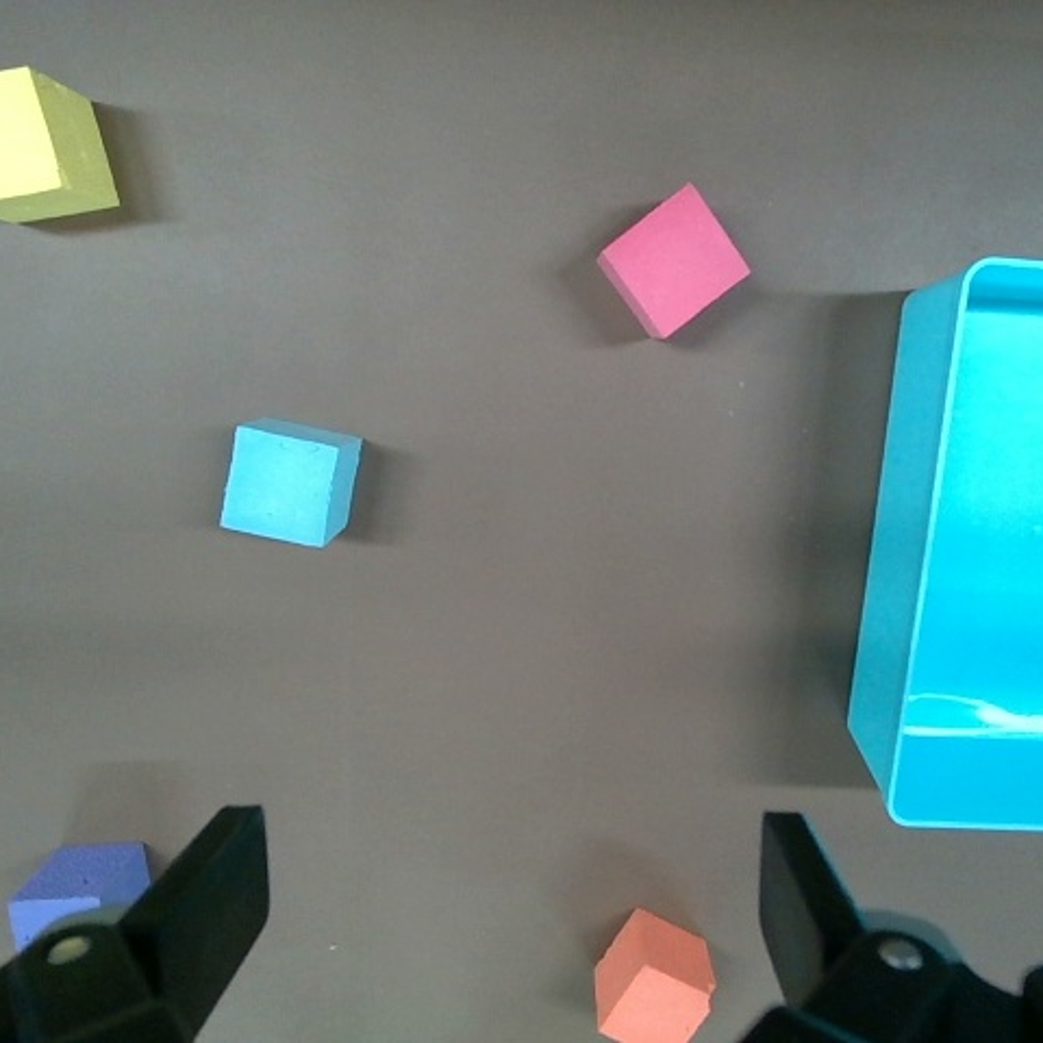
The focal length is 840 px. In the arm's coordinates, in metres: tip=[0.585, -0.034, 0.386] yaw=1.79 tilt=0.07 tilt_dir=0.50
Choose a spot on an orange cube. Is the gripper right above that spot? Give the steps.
Orange cube: pixel (655, 983)
Spot straight below the gripper: (542, 509)
Gap right in the picture ~ 0.067 m
Gap up in the picture ~ -0.301 m
Picture right, in the arm's axes = (cos(yaw), sin(yaw)) = (cos(1.79), sin(1.79)) = (-0.217, 0.976)
Picture up, in the arm's axes = (-sin(yaw), cos(yaw)) = (-0.976, -0.217)
Move = gap right * picture right + gap up * picture up = 0.067 * (-0.217, 0.976) + (-0.301) * (-0.976, -0.217) = (0.279, 0.131) m
New position = tip + move = (0.585, -0.034) + (0.279, 0.131) = (0.864, 0.097) m
Length of the move = sqrt(0.279**2 + 0.131**2) = 0.308 m
Lined up (within 0.02 m)? 0.308 >= 0.02, so no
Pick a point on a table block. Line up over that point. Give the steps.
Table block: pixel (294, 472)
Spot straight below the gripper: (542, 509)
Gap right in the picture ~ -0.139 m
Gap up in the picture ~ 0.034 m
Picture right, in the arm's axes = (cos(yaw), sin(yaw)) = (cos(1.79), sin(1.79)) = (-0.217, 0.976)
Picture up, in the arm's axes = (-sin(yaw), cos(yaw)) = (-0.976, -0.217)
Move = gap right * picture right + gap up * picture up = -0.139 * (-0.217, 0.976) + 0.034 * (-0.976, -0.217) = (-0.003, -0.143) m
New position = tip + move = (0.585, -0.034) + (-0.003, -0.143) = (0.582, -0.177) m
Length of the move = sqrt((-0.003)**2 + (-0.143)**2) = 0.143 m
Lined up already (within 0.02 m)? 0.143 >= 0.02, so no
